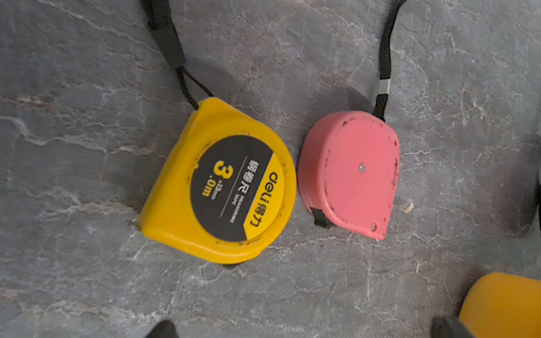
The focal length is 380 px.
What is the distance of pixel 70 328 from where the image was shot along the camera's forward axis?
6.00 inches

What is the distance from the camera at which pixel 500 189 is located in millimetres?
305

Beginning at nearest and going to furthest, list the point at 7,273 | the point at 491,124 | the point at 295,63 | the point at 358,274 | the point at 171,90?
1. the point at 7,273
2. the point at 171,90
3. the point at 295,63
4. the point at 358,274
5. the point at 491,124

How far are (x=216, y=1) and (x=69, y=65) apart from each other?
0.218 feet

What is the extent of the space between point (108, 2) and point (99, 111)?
0.040 metres

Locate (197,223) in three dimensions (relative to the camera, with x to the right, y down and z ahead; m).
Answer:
(-0.027, 0.018, 0.146)

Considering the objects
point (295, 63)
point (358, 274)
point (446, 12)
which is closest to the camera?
point (295, 63)

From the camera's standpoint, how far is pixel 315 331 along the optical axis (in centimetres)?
21.2

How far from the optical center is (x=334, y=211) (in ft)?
0.611

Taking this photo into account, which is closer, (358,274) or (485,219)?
(358,274)

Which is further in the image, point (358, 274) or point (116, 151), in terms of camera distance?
point (358, 274)

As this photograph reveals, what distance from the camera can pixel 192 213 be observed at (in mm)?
145

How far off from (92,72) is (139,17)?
2.8 cm

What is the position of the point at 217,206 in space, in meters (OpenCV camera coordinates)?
(-0.020, 0.013, 0.150)

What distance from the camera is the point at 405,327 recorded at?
25.0cm

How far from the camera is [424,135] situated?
0.822 ft

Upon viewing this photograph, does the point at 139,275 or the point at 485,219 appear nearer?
the point at 139,275

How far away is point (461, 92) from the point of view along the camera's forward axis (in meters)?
0.269

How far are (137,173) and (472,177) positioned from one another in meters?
0.243

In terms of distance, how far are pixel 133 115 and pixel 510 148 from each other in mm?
305

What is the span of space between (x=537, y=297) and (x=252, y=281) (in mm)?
186

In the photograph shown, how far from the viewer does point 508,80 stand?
303 millimetres

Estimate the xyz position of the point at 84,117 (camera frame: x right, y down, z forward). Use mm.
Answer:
(-69, -19, 148)
